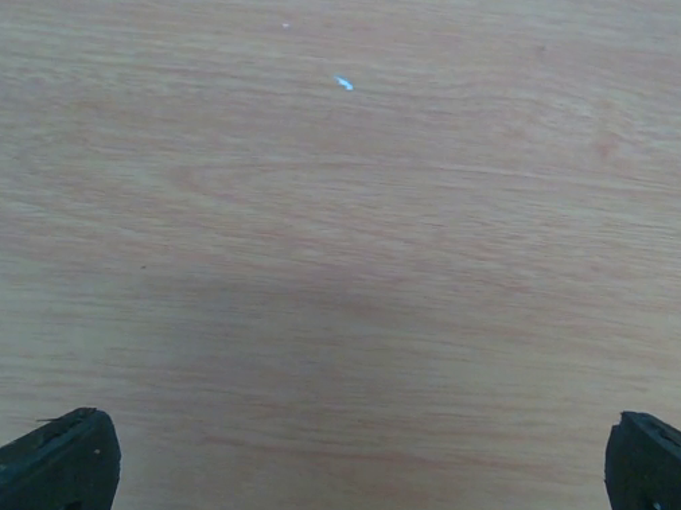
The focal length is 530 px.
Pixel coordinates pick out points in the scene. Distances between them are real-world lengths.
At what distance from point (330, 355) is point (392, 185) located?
7.2cm

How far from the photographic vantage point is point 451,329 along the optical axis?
18.0cm

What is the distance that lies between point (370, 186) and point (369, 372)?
73 millimetres

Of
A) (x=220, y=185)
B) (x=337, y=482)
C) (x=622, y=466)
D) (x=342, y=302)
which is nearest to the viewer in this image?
(x=622, y=466)

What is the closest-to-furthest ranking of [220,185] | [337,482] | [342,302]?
[337,482] → [342,302] → [220,185]

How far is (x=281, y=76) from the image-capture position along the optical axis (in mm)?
230

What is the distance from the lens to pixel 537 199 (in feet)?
0.667

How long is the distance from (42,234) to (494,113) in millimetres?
184

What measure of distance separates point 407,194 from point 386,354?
0.064 m

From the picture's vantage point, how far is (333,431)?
0.544 ft

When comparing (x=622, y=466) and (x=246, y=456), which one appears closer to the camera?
(x=622, y=466)

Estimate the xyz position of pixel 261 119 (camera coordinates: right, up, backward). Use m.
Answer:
(-0.033, 0.056, -0.220)

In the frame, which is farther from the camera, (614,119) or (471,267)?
(614,119)

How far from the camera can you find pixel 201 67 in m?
0.232

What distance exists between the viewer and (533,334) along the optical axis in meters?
0.179

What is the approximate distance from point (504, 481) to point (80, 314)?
0.149 metres

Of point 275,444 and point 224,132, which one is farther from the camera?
point 224,132

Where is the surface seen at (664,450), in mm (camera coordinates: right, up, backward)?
(48, -29, -75)

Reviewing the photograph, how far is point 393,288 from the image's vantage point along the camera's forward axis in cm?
18.7

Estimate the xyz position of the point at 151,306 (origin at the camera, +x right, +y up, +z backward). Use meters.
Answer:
(-0.065, -0.018, -0.184)

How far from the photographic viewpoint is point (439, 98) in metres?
0.225

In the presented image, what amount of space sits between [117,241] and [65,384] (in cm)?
5.2

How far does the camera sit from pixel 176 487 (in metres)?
0.159
